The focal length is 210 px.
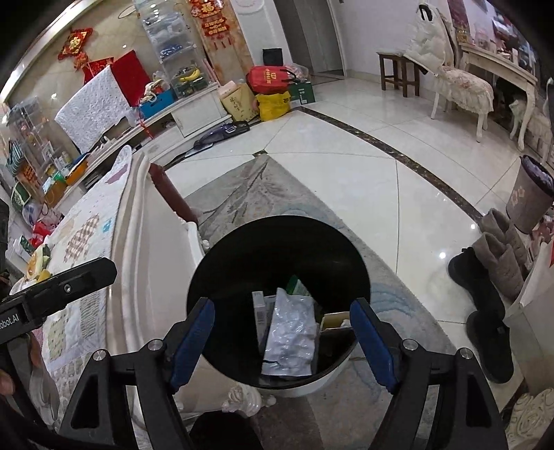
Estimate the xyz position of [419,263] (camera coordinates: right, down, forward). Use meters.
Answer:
(0.468, 0.056, 0.602)

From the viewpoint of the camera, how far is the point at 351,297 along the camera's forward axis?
0.244 m

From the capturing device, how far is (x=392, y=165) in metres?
0.910

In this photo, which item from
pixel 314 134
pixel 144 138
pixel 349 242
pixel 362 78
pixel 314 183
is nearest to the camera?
pixel 349 242

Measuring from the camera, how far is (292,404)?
0.454 metres

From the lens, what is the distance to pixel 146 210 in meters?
0.376

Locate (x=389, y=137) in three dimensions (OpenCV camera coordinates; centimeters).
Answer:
(68.7, -67.8, 107.3)

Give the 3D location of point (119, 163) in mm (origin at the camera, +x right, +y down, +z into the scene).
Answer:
(-485, -253, 483)

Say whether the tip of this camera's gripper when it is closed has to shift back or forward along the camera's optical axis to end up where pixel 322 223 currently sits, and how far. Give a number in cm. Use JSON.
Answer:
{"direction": "forward", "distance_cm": 12.6}

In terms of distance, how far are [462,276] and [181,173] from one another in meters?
1.707

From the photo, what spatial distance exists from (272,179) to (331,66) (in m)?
3.361

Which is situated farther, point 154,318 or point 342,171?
point 342,171

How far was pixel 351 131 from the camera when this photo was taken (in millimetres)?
1191

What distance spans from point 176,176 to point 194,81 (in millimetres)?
782

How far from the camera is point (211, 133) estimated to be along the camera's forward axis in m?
1.539

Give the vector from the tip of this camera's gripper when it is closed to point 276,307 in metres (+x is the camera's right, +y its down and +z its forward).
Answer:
(-0.005, 0.051, 0.169)

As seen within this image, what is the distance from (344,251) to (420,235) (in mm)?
600

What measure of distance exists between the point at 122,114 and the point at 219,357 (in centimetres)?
221.3

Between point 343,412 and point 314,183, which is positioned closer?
point 343,412

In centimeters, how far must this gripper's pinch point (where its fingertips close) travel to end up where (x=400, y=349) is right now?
7.8

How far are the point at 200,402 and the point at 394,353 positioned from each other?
334 mm

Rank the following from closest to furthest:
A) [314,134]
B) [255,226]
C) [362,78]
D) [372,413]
1. [255,226]
2. [372,413]
3. [314,134]
4. [362,78]

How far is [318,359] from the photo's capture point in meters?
0.295

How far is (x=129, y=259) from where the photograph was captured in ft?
0.751

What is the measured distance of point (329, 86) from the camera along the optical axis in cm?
204.8

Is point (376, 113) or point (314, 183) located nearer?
point (314, 183)

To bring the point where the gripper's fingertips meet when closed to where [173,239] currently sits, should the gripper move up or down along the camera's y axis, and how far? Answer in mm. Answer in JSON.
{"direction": "up", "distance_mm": 54}
